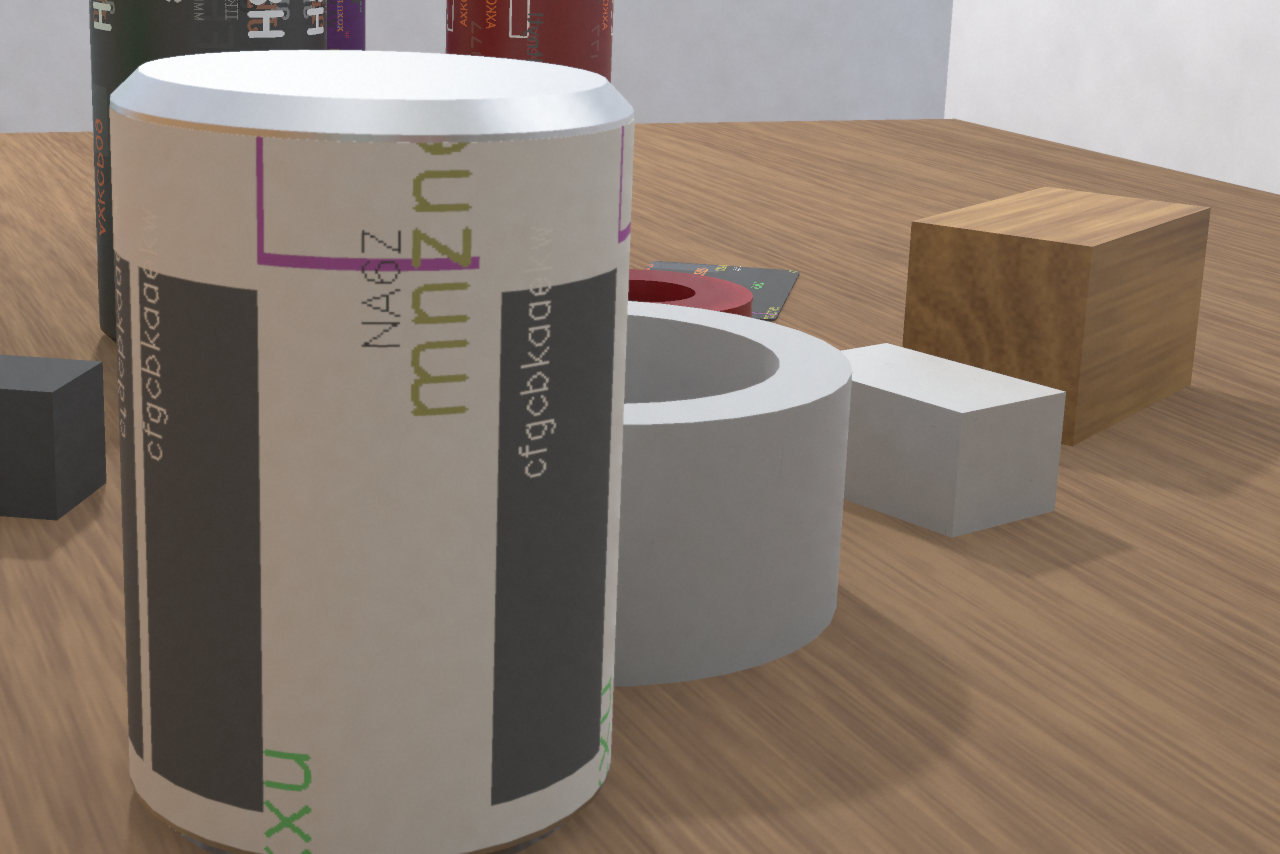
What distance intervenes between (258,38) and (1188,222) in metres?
0.261

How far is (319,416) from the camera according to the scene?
10.48 inches

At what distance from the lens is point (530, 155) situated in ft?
0.871

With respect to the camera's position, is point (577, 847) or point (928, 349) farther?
point (928, 349)

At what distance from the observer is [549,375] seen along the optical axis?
277mm

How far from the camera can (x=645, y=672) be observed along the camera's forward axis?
0.361 m

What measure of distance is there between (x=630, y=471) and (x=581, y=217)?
3.27 inches

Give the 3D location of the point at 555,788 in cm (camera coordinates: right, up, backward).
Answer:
(-1.2, -5.2, -29.6)

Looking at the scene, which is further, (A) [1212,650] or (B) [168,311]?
(A) [1212,650]

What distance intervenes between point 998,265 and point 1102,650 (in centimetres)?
16.4

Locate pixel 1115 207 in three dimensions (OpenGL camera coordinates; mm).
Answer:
(134, 62, -575)

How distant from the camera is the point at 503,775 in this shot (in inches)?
11.32

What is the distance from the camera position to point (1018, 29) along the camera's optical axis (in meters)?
1.161

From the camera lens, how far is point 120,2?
0.553 m

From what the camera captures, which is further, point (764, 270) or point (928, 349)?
point (764, 270)

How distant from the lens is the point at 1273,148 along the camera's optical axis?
0.976m

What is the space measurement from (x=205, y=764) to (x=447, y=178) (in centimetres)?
9.0
